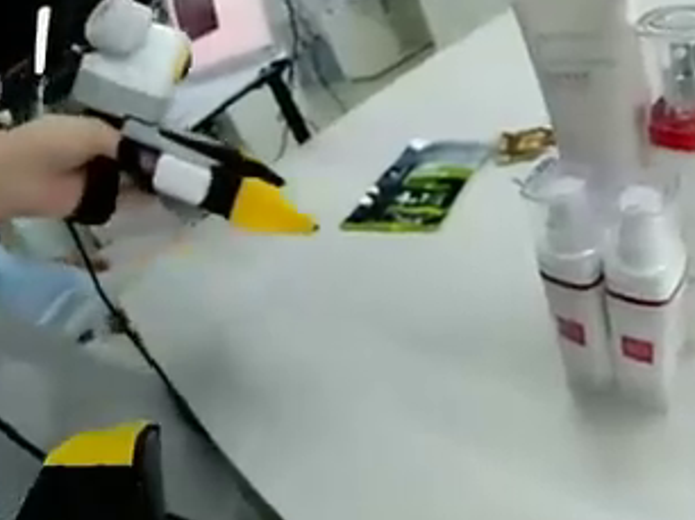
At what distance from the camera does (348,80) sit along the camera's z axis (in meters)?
3.779

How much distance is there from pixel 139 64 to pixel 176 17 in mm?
769

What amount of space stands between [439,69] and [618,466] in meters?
0.735

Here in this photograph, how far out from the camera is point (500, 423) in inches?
9.15

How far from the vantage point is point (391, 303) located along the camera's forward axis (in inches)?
13.86

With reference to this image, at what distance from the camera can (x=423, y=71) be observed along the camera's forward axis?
2.644 ft

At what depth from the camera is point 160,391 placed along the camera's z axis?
0.391 metres

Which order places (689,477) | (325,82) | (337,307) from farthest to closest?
(325,82)
(337,307)
(689,477)

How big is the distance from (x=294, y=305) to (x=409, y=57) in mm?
3741

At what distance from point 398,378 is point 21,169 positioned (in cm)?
27.5

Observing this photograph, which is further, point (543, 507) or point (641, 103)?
point (543, 507)

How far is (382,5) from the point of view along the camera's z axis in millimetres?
3500

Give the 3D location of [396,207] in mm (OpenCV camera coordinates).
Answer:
(46, -49, 452)

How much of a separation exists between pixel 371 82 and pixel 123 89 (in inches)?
142.60

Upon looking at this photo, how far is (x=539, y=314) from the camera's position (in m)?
0.276

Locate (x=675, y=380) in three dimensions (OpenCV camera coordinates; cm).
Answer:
(16.0, 6.5, 19.5)

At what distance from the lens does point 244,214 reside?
280 mm

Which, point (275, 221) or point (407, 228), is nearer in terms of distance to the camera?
point (275, 221)

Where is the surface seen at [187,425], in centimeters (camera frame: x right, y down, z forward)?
(-13.3, 13.4, 36.0)

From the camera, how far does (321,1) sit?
3522 mm

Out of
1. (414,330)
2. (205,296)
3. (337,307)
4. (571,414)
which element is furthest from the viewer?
(205,296)

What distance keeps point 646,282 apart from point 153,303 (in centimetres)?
52.4

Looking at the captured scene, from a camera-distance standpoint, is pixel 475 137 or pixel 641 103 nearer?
pixel 641 103
